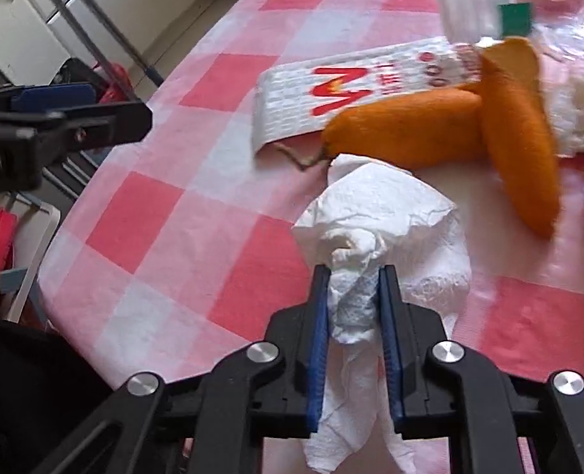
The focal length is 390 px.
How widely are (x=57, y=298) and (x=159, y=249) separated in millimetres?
86

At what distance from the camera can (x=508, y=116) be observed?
127 mm

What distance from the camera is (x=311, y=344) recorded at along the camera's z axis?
0.281 feet

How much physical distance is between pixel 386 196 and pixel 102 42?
4.030 ft

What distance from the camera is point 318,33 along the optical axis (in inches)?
9.70

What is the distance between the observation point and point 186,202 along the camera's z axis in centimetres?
21.2

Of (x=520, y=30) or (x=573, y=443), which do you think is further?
(x=520, y=30)

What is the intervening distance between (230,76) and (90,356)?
20.2 centimetres

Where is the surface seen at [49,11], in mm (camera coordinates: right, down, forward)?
(-732, -593, 814)

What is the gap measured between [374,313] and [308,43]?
0.203 meters

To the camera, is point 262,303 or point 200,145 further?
point 200,145

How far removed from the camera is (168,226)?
0.682 feet

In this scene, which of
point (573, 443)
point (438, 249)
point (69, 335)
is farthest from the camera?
point (69, 335)

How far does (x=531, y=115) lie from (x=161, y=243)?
187mm

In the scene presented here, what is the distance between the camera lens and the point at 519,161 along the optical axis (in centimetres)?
12.6

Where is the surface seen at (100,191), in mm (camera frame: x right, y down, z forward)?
(-134, -27, 246)

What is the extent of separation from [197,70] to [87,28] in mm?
1001

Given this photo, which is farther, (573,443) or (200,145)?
(200,145)

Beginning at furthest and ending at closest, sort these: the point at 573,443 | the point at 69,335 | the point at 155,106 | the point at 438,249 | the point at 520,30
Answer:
the point at 155,106
the point at 69,335
the point at 520,30
the point at 438,249
the point at 573,443

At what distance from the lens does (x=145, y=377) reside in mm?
75

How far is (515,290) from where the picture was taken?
0.129 m

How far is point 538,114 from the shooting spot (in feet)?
0.403

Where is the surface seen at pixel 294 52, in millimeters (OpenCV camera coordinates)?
(-1, -125, 244)
